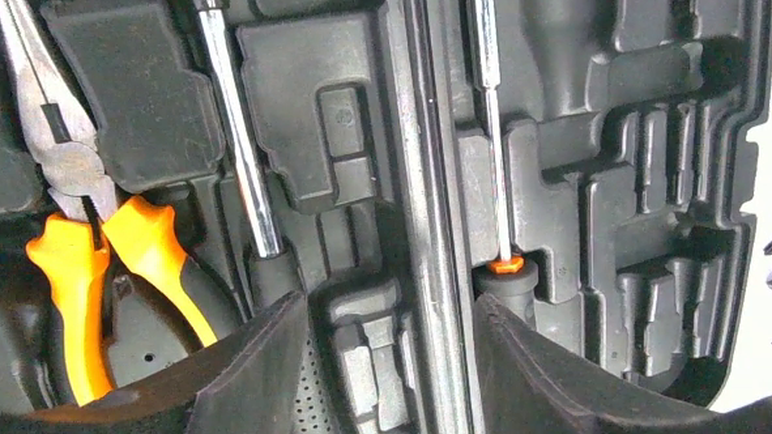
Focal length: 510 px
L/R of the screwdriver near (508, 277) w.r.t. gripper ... Right
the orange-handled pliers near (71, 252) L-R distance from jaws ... 0.092 m left
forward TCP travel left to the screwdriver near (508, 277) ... 0.033 m
